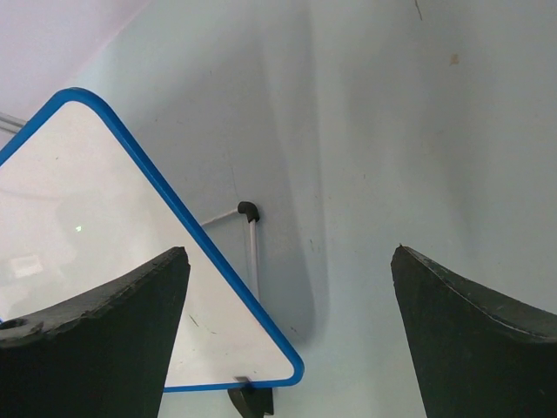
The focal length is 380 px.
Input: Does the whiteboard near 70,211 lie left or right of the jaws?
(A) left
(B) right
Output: (A) left
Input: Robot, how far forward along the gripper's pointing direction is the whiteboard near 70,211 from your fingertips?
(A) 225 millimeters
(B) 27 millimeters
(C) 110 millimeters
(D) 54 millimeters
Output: (D) 54 millimeters
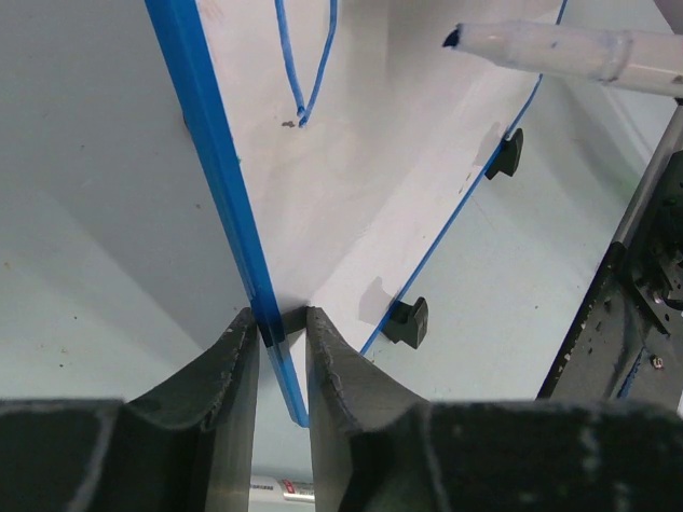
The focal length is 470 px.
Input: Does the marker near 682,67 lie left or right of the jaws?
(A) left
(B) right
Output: (B) right
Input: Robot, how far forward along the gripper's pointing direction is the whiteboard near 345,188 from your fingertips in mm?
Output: 23 millimeters
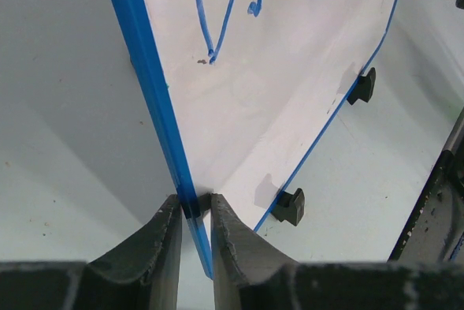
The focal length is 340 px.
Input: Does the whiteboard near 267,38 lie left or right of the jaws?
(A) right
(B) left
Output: (A) right
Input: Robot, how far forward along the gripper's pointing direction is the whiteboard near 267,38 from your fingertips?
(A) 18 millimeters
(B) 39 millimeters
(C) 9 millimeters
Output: (B) 39 millimeters
